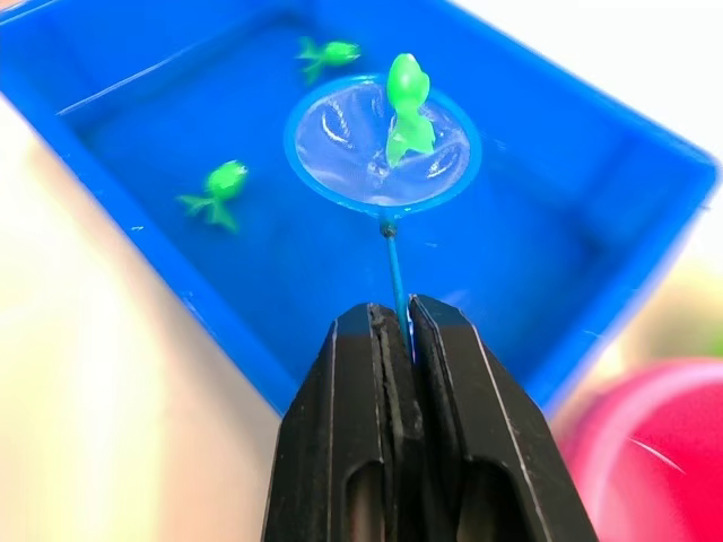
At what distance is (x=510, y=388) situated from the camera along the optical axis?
65 mm

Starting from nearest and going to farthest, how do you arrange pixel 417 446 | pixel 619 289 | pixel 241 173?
pixel 417 446
pixel 619 289
pixel 241 173

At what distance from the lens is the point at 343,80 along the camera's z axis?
0.583 ft

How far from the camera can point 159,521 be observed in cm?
17.4

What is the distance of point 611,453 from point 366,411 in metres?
0.114

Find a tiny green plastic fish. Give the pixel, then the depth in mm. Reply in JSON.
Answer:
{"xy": [407, 103], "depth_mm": 170}

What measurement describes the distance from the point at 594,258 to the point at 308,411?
201 mm

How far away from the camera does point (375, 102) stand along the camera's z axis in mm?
175

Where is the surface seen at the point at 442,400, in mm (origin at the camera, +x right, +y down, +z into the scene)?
(11, 19, 63)

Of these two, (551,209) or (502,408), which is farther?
(551,209)

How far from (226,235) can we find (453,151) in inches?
4.64

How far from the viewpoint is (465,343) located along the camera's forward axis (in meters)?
0.071

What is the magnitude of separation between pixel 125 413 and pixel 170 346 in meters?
0.034

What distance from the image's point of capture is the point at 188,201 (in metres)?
0.227

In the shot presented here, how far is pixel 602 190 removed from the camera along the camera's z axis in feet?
0.713

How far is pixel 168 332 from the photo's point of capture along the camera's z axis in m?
0.211

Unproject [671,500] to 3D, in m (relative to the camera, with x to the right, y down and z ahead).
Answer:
(0.122, 0.092, 0.173)

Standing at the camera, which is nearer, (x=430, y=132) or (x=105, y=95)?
(x=430, y=132)
